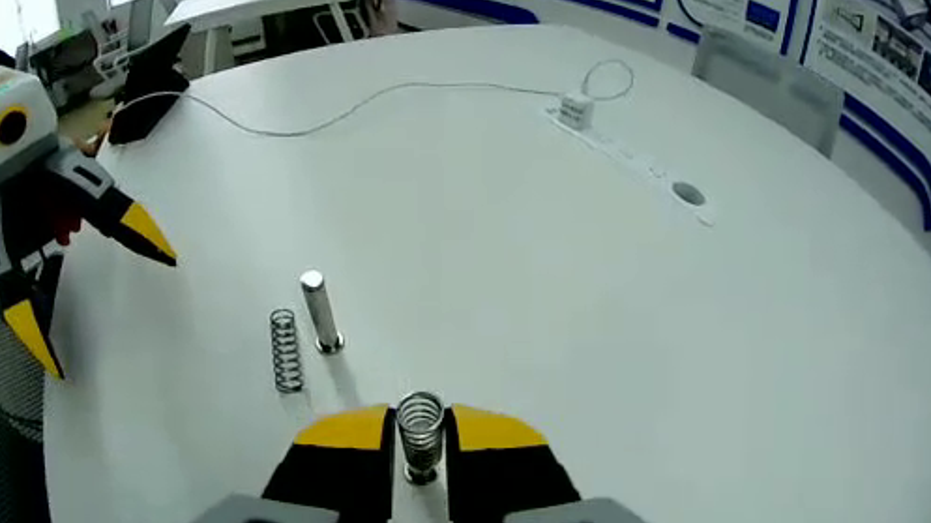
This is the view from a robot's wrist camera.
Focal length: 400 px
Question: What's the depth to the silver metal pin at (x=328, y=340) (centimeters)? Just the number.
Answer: 21.4

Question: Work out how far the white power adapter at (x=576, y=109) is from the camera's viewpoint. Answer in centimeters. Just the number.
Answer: 43.1

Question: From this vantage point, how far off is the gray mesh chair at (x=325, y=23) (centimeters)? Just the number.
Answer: 211.5

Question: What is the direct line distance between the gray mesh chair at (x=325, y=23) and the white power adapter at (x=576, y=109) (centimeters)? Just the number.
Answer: 212.6

